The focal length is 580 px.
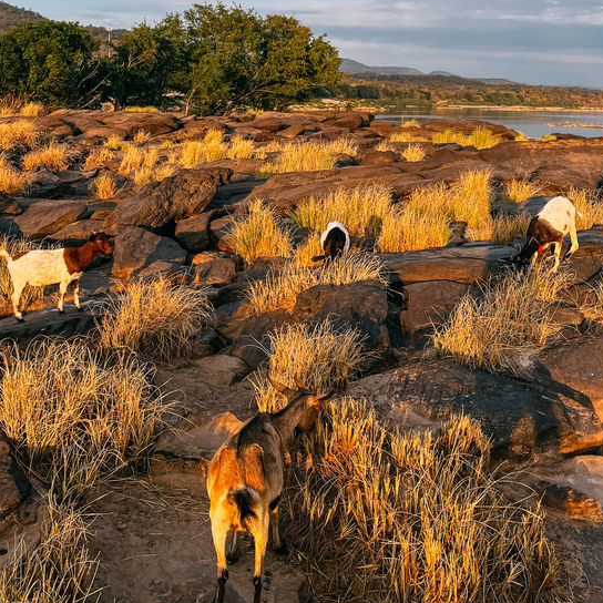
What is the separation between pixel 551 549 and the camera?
3.03m

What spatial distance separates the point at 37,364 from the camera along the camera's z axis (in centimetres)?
446

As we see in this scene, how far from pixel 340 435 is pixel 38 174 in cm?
1395

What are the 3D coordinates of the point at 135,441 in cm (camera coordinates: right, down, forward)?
(-113, 95, 398)

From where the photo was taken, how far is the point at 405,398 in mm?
4475

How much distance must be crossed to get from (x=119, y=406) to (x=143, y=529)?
105 cm

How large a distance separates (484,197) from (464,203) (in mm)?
625

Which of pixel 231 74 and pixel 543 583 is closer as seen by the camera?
pixel 543 583

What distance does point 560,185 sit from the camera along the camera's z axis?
12.8 meters

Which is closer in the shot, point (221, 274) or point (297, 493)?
point (297, 493)

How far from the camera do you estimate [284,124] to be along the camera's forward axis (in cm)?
2563

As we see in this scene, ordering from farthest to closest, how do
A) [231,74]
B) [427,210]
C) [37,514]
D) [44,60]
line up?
1. [231,74]
2. [44,60]
3. [427,210]
4. [37,514]

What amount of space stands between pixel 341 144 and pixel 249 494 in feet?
57.6

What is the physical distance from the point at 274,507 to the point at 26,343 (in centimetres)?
372

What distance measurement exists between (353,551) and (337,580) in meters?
0.18

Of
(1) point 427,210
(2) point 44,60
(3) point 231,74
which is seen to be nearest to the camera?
(1) point 427,210

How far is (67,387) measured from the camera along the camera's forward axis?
4.18m

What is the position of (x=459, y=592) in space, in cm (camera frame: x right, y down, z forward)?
(77, 142, 282)

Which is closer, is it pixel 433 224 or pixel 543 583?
pixel 543 583

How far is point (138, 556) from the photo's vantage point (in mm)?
3046

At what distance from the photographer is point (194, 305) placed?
21.1ft

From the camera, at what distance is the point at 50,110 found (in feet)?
92.7

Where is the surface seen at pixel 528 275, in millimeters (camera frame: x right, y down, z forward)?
(2431, -280, 6136)
